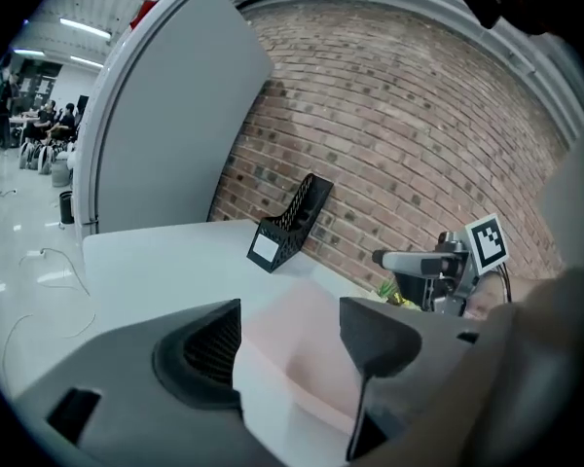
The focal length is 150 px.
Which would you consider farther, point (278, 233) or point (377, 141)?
point (377, 141)

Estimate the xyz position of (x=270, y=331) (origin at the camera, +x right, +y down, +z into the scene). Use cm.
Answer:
(-3.8, 17.2, 23.0)

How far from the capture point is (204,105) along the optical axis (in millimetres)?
362

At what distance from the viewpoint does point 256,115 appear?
594 millimetres

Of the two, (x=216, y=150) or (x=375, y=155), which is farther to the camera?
(x=216, y=150)

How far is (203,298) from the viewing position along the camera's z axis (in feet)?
0.737

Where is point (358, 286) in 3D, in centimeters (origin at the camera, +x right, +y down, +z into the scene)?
(27.3, 21.9, 55.7)

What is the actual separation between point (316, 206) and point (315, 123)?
0.361 m

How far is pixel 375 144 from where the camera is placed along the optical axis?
0.464 m

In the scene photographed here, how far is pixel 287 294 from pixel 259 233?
16.9 centimetres

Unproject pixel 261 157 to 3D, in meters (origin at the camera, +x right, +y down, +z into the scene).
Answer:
(-0.140, -0.351, 0.619)

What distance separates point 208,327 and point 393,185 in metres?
0.625

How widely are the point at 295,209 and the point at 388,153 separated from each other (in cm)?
42.2

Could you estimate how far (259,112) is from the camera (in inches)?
23.11

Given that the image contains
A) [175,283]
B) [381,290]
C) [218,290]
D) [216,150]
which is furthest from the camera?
[216,150]

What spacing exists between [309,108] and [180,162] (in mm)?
563

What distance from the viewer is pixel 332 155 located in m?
0.523

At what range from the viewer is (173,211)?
49.5 cm

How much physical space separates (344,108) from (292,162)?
0.320 m

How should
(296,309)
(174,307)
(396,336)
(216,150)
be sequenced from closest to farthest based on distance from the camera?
1. (396,336)
2. (174,307)
3. (296,309)
4. (216,150)

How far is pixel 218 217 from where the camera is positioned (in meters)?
0.752

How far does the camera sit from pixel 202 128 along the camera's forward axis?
1.364 ft

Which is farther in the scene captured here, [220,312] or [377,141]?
[377,141]
